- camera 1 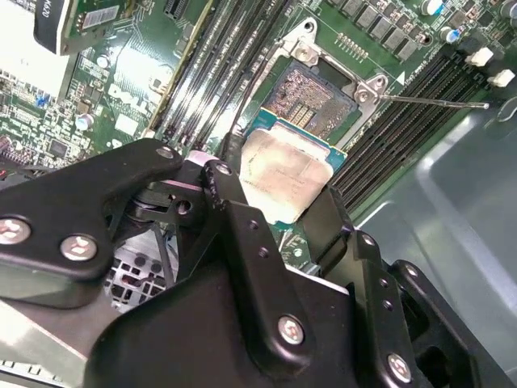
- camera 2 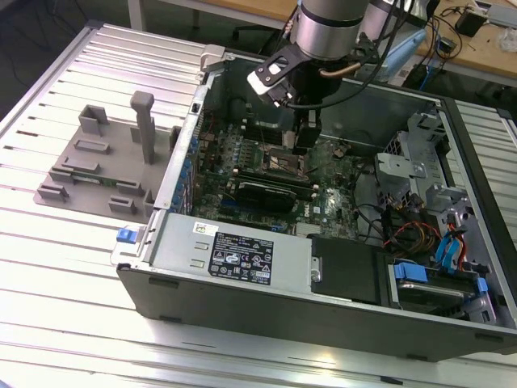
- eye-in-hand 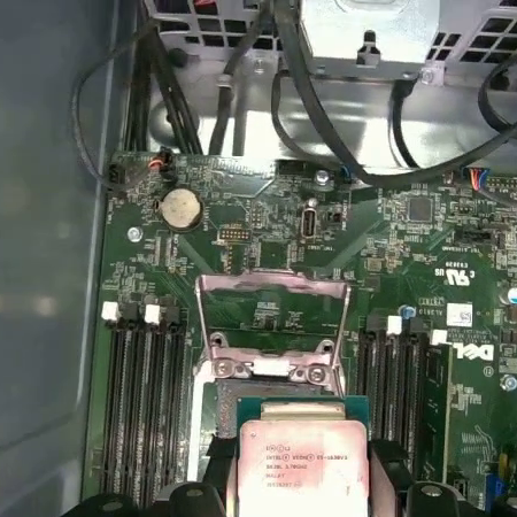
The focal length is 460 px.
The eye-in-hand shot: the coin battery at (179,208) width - 2.2cm.
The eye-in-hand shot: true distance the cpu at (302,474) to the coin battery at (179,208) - 14.2cm.
